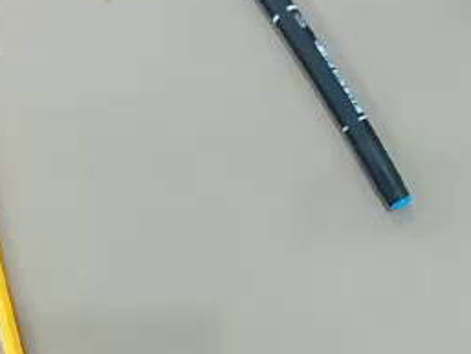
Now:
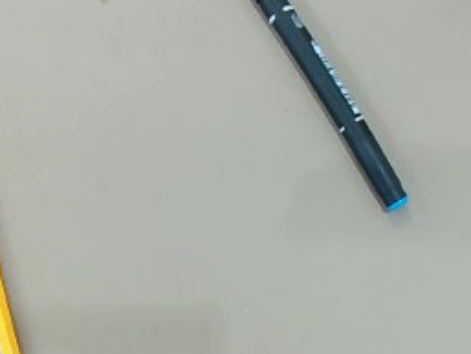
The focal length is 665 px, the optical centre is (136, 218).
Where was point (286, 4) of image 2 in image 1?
[290, 4]
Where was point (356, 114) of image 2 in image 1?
[359, 113]
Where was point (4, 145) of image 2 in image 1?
[7, 144]
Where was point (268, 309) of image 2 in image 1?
[271, 308]
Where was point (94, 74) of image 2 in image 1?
[97, 73]
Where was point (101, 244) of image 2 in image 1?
[104, 243]
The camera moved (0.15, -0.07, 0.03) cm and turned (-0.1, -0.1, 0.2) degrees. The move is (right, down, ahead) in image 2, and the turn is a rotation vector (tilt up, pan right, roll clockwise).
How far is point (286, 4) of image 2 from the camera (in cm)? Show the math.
Same point in image 1: (290, 4)
Lens distortion: too large to triangulate
Estimated depth ~ 24.6 cm
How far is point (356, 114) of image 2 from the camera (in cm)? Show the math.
Same point in image 1: (359, 113)
Lens distortion: too large to triangulate
Estimated depth ~ 23.7 cm
